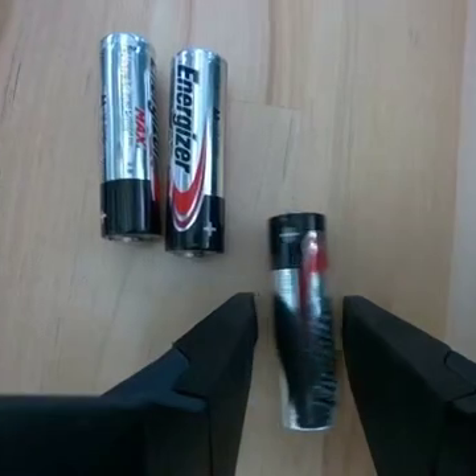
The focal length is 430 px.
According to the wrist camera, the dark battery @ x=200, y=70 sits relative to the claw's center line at 5.8 centimetres up.
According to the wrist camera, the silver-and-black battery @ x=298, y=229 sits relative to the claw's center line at 2.8 centimetres up.
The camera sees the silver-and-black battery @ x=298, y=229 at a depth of 8.6 centimetres.
